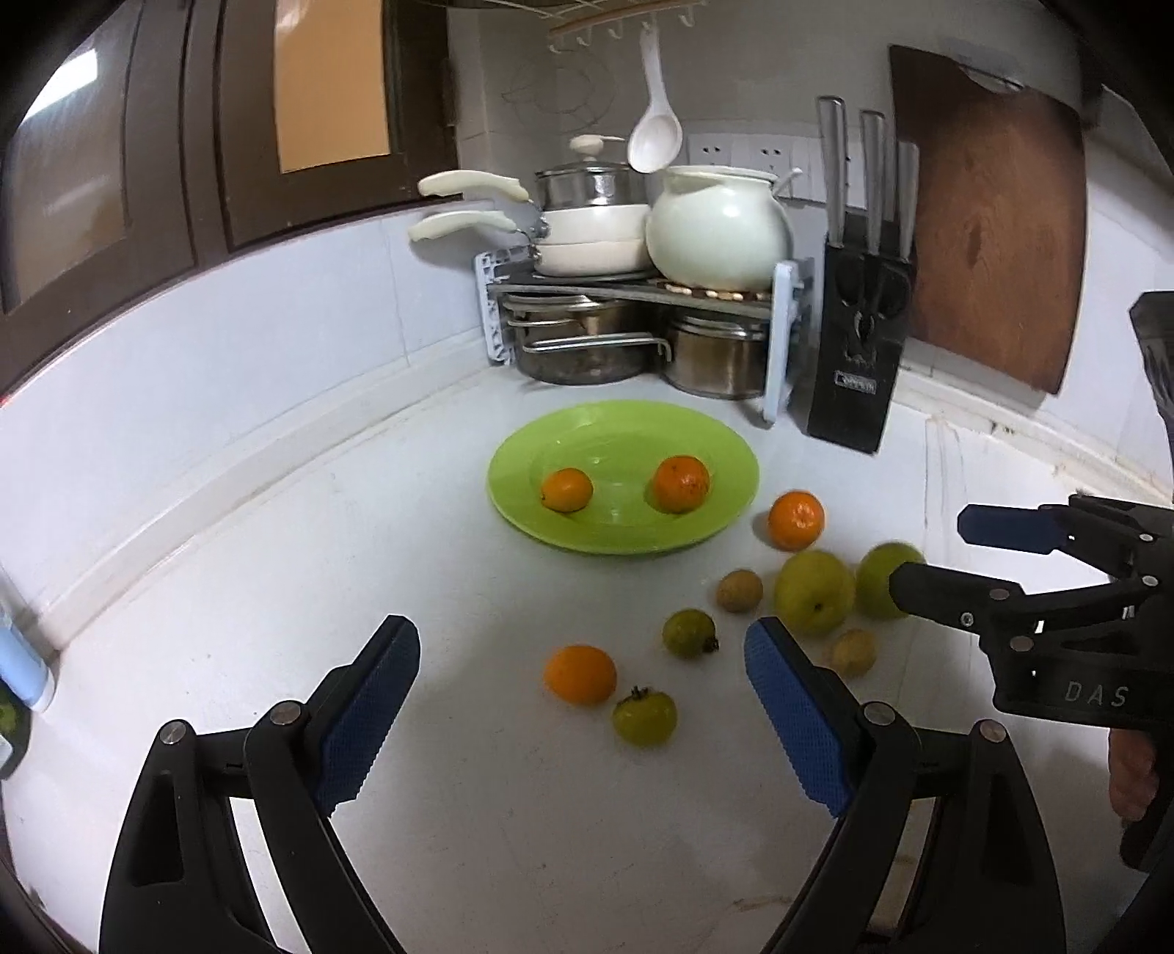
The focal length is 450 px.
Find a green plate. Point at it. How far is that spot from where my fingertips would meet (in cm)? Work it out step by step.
Where the fingertips would meet: pixel (581, 615), depth: about 13.1 cm
Green plate: pixel (617, 442), depth: about 42.1 cm
Ahead = object depth - fingertip depth = 42.1 - 13.1 = 29.0 cm
Right of the fingertips: about 3.3 cm
Down from the fingertips: about -8.7 cm
Total distance = sqrt(ahead^2 + right^2 + down^2) = sqrt(29.0^2 + 3.3^2 + (-8.7)^2) = 30.5 cm
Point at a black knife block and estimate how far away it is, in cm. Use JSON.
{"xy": [866, 289], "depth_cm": 29.8}
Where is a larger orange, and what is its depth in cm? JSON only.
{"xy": [797, 514], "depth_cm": 27.7}
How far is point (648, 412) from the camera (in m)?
0.441
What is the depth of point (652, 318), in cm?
52.1
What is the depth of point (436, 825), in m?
0.163
